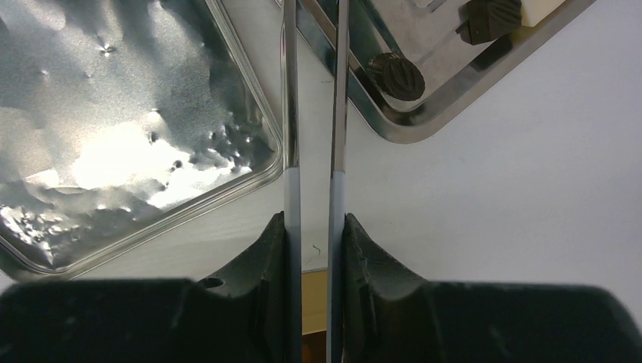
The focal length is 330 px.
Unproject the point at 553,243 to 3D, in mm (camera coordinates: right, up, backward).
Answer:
(223, -58, -309)

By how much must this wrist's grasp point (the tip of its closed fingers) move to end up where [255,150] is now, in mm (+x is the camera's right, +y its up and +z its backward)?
(-39, 37, -59)

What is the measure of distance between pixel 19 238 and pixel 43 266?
23 mm

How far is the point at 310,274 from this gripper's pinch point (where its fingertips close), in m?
0.12

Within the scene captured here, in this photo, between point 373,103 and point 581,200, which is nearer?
point 373,103

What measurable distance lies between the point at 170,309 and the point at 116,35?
18.3 centimetres

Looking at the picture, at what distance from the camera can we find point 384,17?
0.641ft

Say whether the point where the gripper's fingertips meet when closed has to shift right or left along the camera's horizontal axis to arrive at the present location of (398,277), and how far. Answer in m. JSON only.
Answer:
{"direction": "right", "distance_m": 0.020}

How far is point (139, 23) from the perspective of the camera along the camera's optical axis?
0.549 ft

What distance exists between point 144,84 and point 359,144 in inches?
5.31

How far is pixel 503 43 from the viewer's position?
0.705ft

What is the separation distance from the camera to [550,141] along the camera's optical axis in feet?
0.86

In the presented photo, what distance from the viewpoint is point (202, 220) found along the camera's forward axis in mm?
220

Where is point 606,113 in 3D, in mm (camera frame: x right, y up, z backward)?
(233, 57, -263)

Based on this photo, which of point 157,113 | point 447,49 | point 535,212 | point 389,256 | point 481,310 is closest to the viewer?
point 481,310

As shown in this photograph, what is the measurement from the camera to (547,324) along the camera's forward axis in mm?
31

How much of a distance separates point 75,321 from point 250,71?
0.581 feet

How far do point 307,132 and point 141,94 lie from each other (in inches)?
3.88

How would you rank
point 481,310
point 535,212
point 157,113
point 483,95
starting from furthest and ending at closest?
point 535,212
point 483,95
point 157,113
point 481,310

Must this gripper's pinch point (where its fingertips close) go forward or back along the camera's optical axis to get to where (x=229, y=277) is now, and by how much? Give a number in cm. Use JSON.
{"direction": "back", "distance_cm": 7.2}

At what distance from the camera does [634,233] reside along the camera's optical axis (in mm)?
332

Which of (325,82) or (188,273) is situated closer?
(325,82)

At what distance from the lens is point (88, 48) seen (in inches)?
6.58

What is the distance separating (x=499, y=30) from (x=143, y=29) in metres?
0.21

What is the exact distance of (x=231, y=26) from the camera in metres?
0.18

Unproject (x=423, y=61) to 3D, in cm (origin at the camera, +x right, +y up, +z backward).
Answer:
(6.8, 7.9, -21.2)
